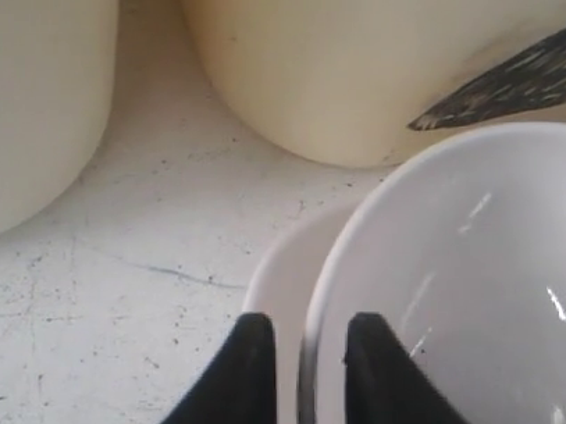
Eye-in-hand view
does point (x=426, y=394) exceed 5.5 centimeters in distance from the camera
yes
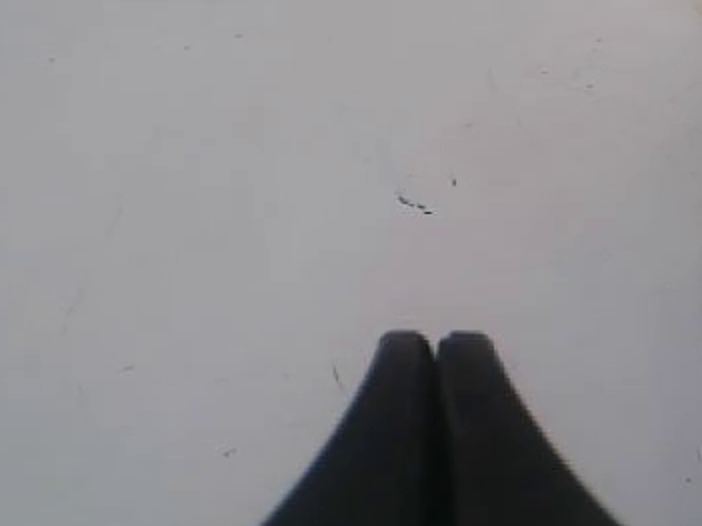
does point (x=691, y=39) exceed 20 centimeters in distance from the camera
yes
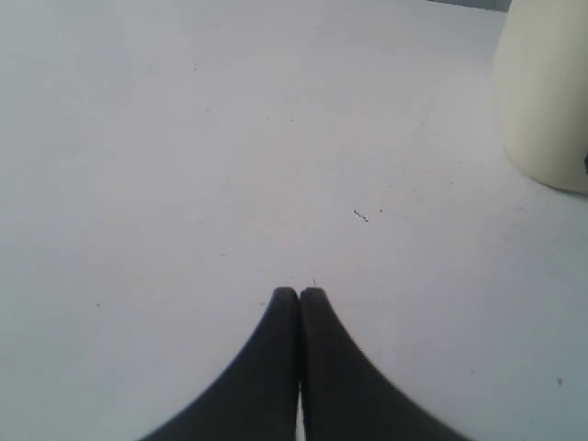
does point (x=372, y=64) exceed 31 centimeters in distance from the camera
yes
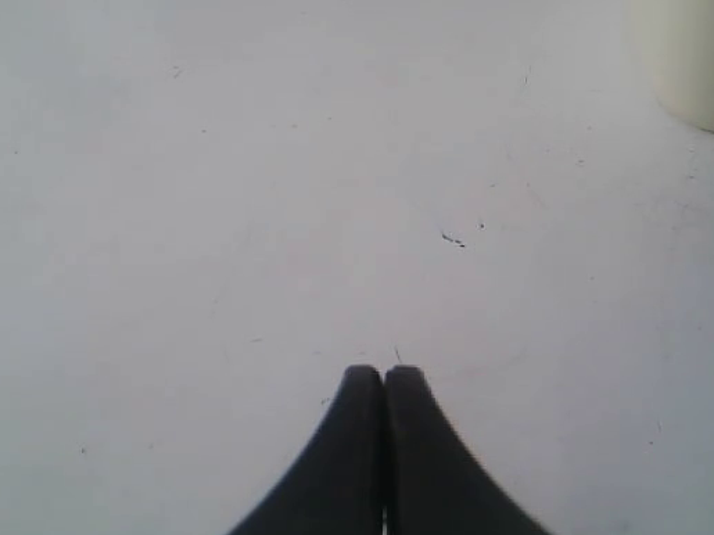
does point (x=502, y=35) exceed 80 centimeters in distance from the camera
no
